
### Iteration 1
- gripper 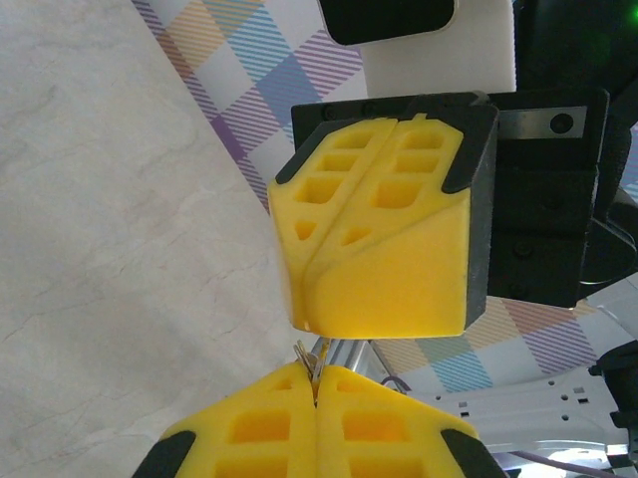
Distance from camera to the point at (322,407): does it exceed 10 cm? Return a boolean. false
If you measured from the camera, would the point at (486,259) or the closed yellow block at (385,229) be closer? closed yellow block at (385,229)
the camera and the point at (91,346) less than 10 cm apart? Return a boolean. false
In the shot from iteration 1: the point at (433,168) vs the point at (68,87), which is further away point at (68,87)
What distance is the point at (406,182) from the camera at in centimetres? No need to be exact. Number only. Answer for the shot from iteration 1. 9

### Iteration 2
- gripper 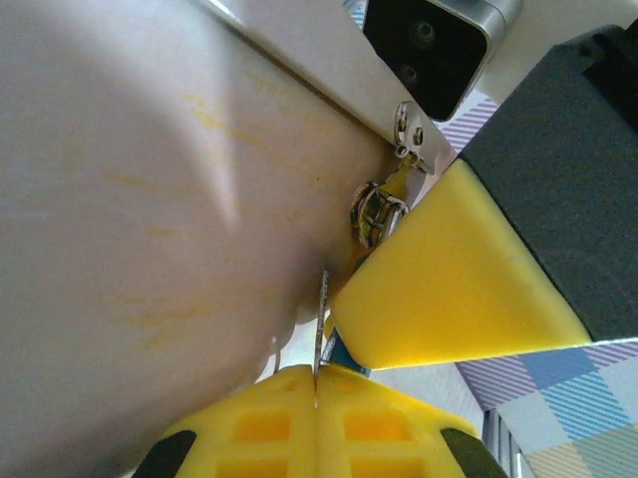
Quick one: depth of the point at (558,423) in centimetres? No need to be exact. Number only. 61
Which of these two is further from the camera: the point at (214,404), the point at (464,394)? point at (464,394)
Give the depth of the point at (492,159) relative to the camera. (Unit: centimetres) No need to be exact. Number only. 6

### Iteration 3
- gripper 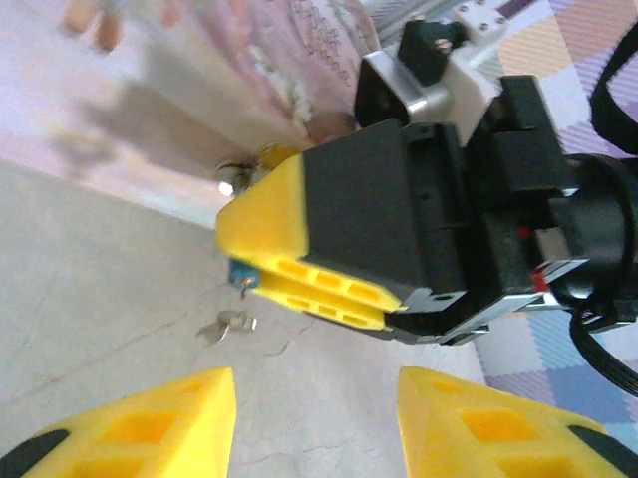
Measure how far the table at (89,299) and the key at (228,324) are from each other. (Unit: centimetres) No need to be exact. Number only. 7
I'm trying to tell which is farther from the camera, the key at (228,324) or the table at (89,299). key
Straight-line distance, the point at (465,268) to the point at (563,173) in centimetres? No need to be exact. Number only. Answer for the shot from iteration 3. 4

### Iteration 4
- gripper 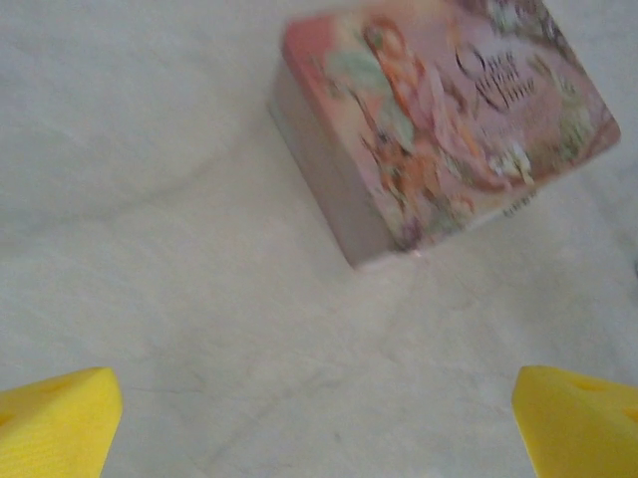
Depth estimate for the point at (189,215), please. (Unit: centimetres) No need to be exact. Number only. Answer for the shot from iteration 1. 52
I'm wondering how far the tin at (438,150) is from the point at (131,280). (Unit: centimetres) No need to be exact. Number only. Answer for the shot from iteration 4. 24
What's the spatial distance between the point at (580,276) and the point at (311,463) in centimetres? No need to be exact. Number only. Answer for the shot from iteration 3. 17
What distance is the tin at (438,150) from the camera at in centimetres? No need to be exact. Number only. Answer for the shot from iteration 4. 27
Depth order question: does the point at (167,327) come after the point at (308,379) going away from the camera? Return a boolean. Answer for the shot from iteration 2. false
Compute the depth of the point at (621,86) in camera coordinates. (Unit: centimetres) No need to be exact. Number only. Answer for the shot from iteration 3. 56
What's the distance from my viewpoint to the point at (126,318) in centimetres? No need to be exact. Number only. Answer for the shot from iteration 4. 27
